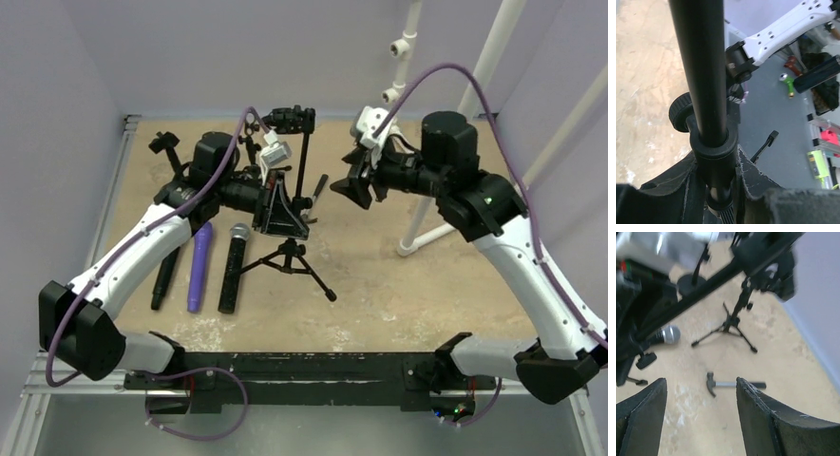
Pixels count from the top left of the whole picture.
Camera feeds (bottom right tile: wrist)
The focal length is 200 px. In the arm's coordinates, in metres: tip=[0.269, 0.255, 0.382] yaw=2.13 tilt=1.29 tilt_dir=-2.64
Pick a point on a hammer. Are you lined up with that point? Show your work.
Hammer: pixel (731, 384)
Spot straight below the gripper: (672, 428)
Error right in the image ≈ 0.150 m
Error up in the image ≈ 0.111 m
Image right, in the arm's axes = (cos(yaw), sin(yaw)) = (cos(2.13), sin(2.13)) = (-0.531, 0.848)
Image up, in the arm's axes = (-sin(yaw), cos(yaw)) = (-0.848, -0.531)
Move = error right × image right + error up × image up = 0.150 × (-0.531, 0.848) + 0.111 × (-0.848, -0.531) = (-0.174, 0.068) m
Goal = tip + move = (0.269, 0.255) + (-0.174, 0.068) = (0.095, 0.323) m
Distance to move = √((-0.174)² + 0.068²) = 0.187 m
Lined up (within 0.02 m)? 0.187 ≥ 0.02, so no
